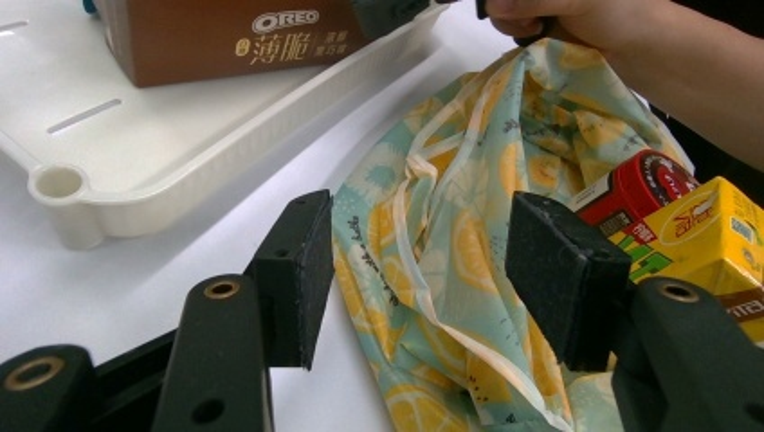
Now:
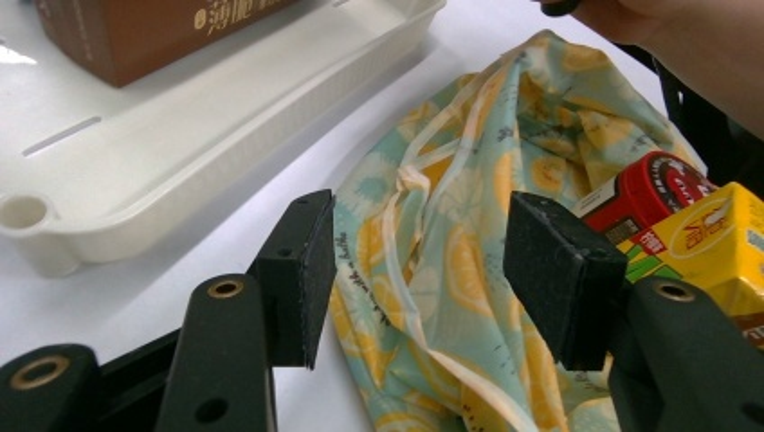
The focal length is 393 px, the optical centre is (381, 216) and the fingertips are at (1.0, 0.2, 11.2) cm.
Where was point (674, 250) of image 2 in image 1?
[664, 239]
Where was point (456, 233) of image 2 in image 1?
[463, 217]
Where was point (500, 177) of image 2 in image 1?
[505, 165]
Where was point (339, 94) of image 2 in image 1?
[349, 87]
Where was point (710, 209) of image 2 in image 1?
[698, 201]
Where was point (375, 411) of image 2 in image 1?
[385, 383]
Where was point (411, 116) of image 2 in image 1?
[417, 109]
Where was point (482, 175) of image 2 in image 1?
[486, 165]
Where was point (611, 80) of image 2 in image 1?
[605, 78]
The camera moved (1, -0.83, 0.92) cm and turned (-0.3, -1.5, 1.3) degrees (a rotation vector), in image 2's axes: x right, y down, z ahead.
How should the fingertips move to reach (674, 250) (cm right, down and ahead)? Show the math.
Same point in image 1: (664, 239)
Lens distortion: small
With the camera's turn undone = (664, 239) rotated by (0.3, 1.5, -1.3) degrees = (680, 231)
Parallax in y = 231 − 250 = -19 px
Pixels from centre = 231 − 216 = 15 px
Depth = (focal length × move down − pixels from centre × move ahead) / parallax = (393 × (-0.83) − 15 × 0.92) / (-19) = (-326.19 − 13.8) / (-19) = -339.99 / (-19) = 17.9 cm
Right of the camera ≈ 13.5 cm
Down from the camera ≈ 1.6 cm
From the fingertips = (right, down, depth) − fingertips = (13.5, 1.6, 17.9) − (1.0, 0.2, 11.2) = (12.5, 1.4, 6.7) cm
Would the fingertips close on that exact spot? no
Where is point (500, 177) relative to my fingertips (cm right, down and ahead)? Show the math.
Same point in image 1: (505, 165)
Lens distortion: small
With the camera's turn undone = (505, 165) rotated by (0.3, 1.5, -1.3) degrees = (515, 160)
Parallax in y = 160 − 177 = -17 px
Pixels from centre = 160 − 216 = -56 px
Depth = (focal length × move down − pixels from centre × move ahead) / parallax = (393 × (-0.83) − (-56) × 0.92) / (-17) = (-326.19 − (-51.52)) / (-17) = -274.67 / (-17) = 16.2 cm
Right of the camera = (x − centre x) × depth / focal length = (500 − 381) × 16.2 / 393 = 4.9 cm
Down from the camera = (y − centre y) × depth / focal length = (177 − 216) × 16.2 / 393 = -1.6 cm
From the fingertips = (right, down, depth) − fingertips = (4.9, -1.6, 16.2) − (1.0, 0.2, 11.2) = (3.9, -1.8, 5.0) cm
Would the fingertips close on that exact spot? no
